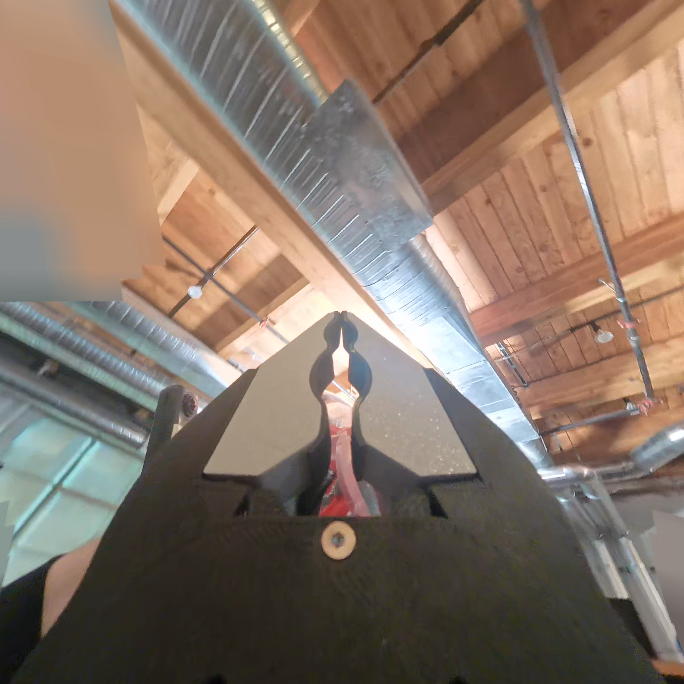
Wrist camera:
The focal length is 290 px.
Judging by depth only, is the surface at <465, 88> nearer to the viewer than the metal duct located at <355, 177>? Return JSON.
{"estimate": false}
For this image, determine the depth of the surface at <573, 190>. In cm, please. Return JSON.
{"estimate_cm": 199.1}
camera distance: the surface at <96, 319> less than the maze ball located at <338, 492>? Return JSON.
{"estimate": false}
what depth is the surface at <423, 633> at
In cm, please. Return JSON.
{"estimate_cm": 4.0}
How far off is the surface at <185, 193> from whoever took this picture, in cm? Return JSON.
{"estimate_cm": 235.4}
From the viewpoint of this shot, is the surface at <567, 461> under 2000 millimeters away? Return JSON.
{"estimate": false}
